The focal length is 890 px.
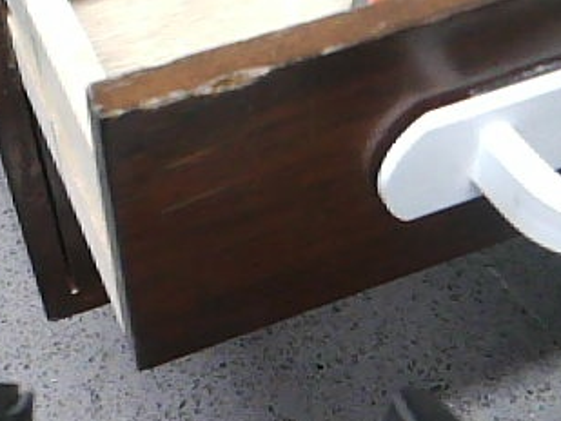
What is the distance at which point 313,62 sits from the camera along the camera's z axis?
166 mm

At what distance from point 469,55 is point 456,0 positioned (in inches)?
0.50

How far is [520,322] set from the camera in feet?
1.165

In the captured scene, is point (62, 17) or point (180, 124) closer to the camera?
point (180, 124)

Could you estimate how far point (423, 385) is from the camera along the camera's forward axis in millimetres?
335

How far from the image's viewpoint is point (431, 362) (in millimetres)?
341

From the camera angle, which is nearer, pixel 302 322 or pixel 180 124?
pixel 180 124

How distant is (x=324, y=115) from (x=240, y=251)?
3.5 cm

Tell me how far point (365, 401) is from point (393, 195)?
153 mm

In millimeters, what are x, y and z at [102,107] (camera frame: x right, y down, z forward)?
(-31, -18, 152)

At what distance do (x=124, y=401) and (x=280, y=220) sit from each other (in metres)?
0.163

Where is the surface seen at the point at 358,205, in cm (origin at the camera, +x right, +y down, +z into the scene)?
(1.7, -0.1, 19.7)

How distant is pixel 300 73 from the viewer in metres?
0.166

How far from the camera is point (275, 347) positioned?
1.129ft

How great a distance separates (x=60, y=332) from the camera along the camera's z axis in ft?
1.135

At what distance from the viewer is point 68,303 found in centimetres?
34.5

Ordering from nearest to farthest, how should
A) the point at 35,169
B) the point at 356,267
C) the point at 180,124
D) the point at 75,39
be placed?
the point at 180,124 → the point at 75,39 → the point at 356,267 → the point at 35,169

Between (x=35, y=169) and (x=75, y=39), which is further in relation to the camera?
(x=35, y=169)

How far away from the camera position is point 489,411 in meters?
0.328

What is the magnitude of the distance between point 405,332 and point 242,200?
18.6cm

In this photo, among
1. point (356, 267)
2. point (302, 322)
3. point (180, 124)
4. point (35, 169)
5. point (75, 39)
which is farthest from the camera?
point (302, 322)

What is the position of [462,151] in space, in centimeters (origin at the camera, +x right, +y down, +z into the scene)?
(3.8, -1.3, 19.4)

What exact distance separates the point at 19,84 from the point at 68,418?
0.412 ft
